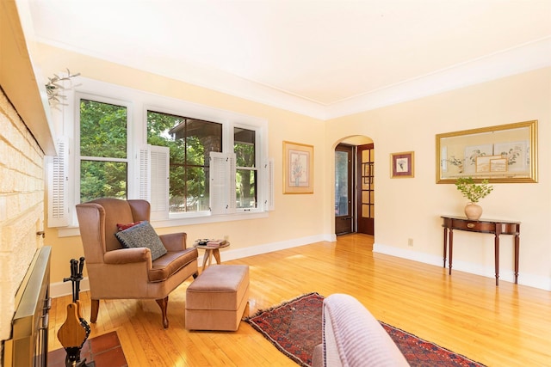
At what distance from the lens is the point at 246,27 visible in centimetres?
270

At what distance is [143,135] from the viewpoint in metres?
3.25

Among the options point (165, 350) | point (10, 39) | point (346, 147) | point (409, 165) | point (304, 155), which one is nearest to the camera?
point (10, 39)

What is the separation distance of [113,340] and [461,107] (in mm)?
4690

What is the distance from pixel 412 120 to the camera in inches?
165

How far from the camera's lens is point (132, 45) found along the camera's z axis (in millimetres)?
3025

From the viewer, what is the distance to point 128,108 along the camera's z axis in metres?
3.21

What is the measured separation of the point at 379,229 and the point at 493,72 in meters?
2.77

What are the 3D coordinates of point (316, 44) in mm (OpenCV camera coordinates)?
(479, -1633, 3043)

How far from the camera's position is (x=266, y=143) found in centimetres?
455

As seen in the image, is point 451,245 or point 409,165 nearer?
point 451,245

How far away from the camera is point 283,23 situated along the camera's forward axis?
265 cm

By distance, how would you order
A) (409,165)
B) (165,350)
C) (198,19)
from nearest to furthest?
(165,350) → (198,19) → (409,165)

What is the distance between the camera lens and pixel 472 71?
3.53 metres

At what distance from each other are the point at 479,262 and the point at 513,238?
1.68 ft

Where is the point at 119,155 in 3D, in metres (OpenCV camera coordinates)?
(-1.89, -0.33, 3.15)

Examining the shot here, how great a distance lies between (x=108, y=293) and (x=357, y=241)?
184 inches

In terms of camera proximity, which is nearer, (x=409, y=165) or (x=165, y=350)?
(x=165, y=350)

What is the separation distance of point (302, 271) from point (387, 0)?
10.4 feet

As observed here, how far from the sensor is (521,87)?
320 centimetres

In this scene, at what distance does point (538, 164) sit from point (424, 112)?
1.54m

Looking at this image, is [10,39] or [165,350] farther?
[165,350]

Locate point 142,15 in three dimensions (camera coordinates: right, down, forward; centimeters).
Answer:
(-129, -163, 252)
